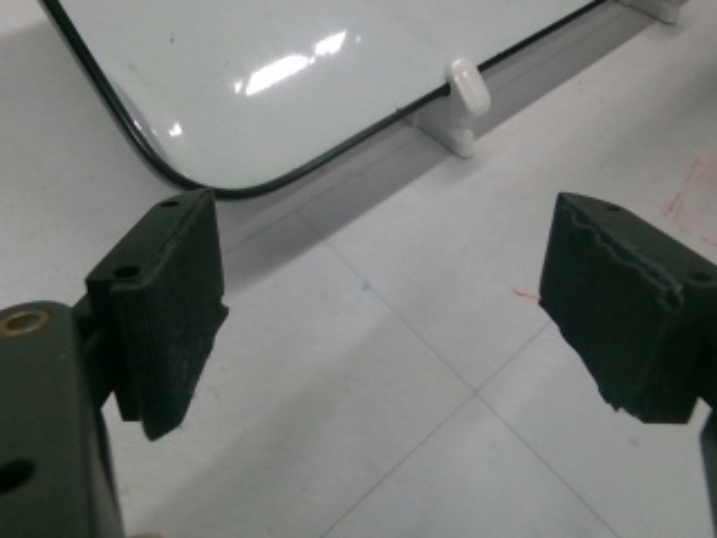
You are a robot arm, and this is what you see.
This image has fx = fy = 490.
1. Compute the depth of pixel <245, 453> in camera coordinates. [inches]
5.4 inches
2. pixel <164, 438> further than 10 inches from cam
no
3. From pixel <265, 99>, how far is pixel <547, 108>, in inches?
5.6 inches
